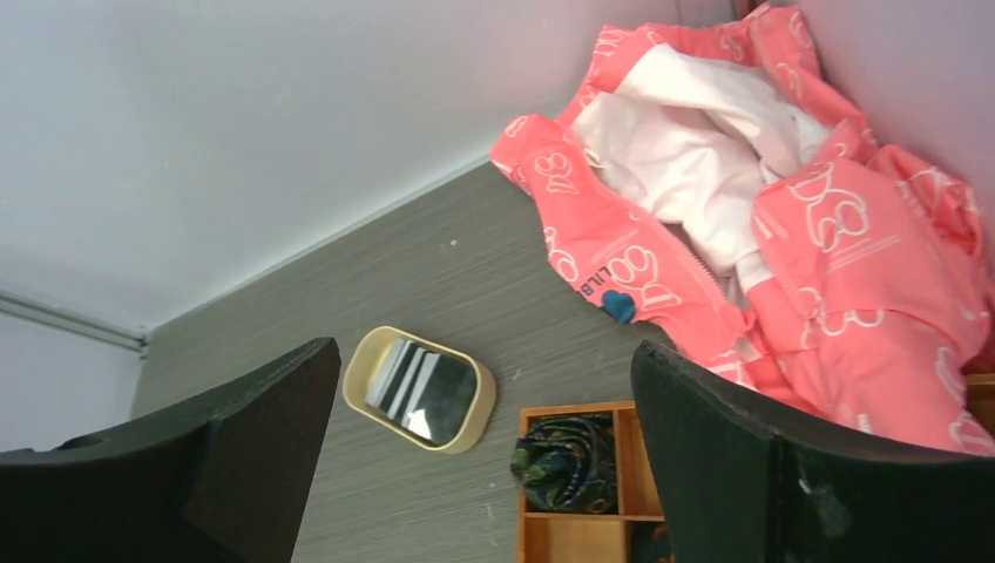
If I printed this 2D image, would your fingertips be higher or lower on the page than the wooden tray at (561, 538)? The fingertips are higher in the 2D image.
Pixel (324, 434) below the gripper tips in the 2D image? Yes.
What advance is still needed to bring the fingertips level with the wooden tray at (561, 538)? 3.3 cm from the fingertips.
